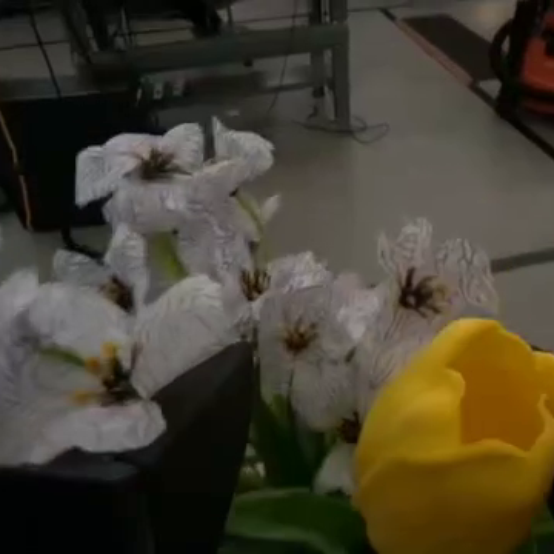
Lateral offset direction of the yellow tulip at column 493, row 460 relative to the TCP: left or right? Tell me briefly.
Answer:
Confirmed: right.
